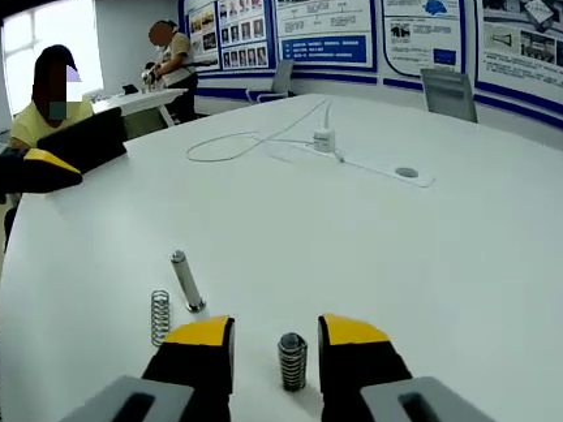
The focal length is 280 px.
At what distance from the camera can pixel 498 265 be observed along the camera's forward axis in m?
0.219

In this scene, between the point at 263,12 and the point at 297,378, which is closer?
the point at 297,378

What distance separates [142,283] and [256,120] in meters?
0.620

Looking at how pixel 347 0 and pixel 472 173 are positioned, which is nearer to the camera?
pixel 472 173

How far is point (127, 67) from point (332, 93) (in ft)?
11.647

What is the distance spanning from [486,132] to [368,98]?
1718 mm

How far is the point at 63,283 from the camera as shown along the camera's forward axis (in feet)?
0.743

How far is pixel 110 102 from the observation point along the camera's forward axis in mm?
2212

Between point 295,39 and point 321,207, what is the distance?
2688 mm

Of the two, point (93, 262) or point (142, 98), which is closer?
point (93, 262)

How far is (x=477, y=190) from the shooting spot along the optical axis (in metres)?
0.349

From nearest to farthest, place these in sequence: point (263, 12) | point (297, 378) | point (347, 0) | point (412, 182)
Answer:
1. point (297, 378)
2. point (412, 182)
3. point (347, 0)
4. point (263, 12)

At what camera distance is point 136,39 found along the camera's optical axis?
348.5 centimetres

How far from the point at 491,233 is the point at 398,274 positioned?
6.01 inches

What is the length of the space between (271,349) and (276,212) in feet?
0.609

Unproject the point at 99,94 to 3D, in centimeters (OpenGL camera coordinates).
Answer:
(-300.2, 185.6, -348.0)

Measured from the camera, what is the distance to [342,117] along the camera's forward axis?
2.446ft

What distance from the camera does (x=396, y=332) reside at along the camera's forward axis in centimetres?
18.2

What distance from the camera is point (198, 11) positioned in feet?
10.683

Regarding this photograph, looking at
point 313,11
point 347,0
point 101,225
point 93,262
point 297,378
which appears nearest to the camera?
point 297,378

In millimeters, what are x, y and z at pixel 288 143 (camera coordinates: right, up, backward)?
(15, 140, -559)

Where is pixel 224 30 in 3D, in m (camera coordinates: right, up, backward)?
(-0.769, 2.428, -3.069)

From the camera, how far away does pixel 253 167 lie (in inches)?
18.29
